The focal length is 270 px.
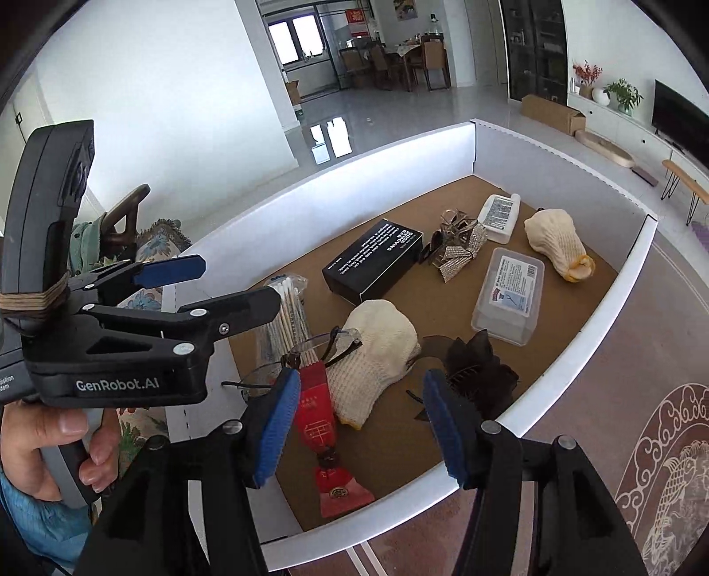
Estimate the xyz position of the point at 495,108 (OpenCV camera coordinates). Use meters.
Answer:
(1.563, -2.245, 2.217)

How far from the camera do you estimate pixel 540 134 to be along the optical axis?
5.595 ft

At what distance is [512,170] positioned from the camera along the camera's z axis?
0.307 m

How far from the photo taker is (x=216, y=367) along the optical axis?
24.6cm

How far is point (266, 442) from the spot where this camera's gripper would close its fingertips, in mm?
63

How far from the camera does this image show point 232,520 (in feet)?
0.136

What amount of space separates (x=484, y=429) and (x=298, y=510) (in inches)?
7.65

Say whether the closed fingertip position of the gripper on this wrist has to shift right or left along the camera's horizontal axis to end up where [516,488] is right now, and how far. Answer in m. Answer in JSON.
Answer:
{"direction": "right", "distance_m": 0.038}

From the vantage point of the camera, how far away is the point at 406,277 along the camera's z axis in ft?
0.973

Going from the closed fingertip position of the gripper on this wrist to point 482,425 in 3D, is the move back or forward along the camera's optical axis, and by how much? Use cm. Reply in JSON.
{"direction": "back", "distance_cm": 5.6}

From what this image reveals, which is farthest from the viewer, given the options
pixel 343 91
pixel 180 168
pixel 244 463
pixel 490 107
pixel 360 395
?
pixel 343 91

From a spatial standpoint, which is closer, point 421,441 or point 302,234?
point 421,441

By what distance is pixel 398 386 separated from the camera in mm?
229

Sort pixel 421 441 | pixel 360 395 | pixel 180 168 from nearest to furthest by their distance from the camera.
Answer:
pixel 421 441
pixel 360 395
pixel 180 168

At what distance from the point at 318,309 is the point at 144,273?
0.187 meters

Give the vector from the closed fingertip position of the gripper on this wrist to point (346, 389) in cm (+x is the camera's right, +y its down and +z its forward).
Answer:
(-1.1, 3.3, 8.9)

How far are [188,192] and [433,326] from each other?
208.9cm

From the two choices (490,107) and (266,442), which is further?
(490,107)

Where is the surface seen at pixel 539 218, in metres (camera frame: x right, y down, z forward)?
(0.213, -0.102, 0.259)

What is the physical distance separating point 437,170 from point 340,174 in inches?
6.45

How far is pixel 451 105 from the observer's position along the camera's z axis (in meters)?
2.440

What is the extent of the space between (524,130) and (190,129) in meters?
2.730

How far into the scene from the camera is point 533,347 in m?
0.218

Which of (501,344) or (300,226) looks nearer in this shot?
(501,344)

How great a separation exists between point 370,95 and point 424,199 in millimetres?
4166

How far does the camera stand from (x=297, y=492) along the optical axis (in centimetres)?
18.9

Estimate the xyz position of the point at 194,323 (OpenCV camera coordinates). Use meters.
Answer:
(-0.081, 0.009, 0.117)
